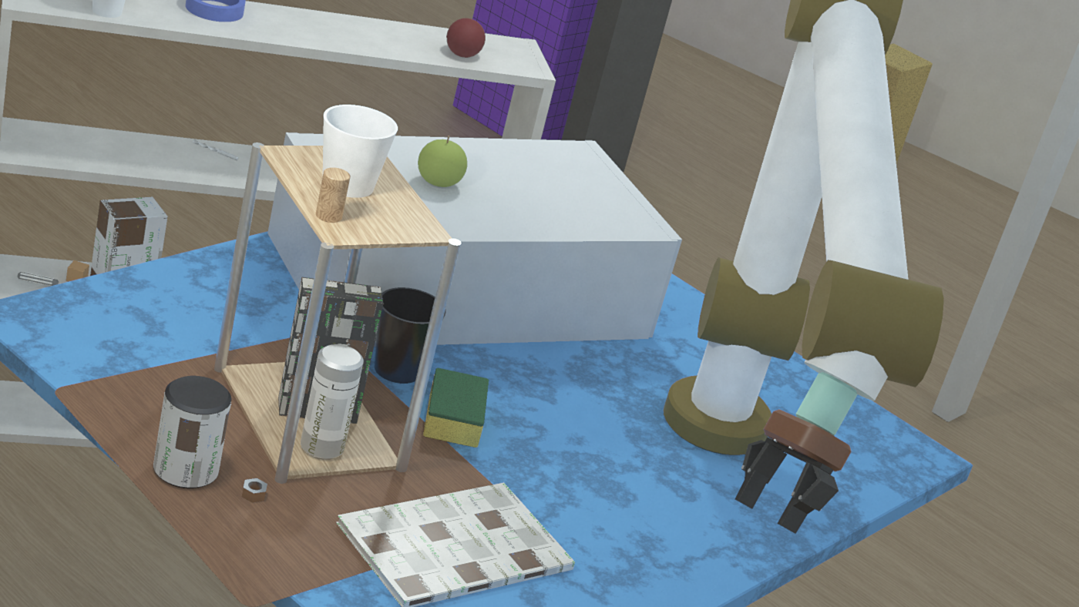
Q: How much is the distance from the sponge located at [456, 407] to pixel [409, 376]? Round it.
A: 0.1 m.
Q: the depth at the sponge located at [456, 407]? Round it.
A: 2.3 m.
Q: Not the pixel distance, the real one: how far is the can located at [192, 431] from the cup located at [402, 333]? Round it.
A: 0.4 m.
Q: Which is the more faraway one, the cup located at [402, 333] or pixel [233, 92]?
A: Pixel [233, 92].
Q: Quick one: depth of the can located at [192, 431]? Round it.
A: 2.1 m.
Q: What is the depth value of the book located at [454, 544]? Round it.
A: 2.1 m.
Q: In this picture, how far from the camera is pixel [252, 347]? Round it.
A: 2.4 m.
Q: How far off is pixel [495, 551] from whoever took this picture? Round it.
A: 2.1 m.
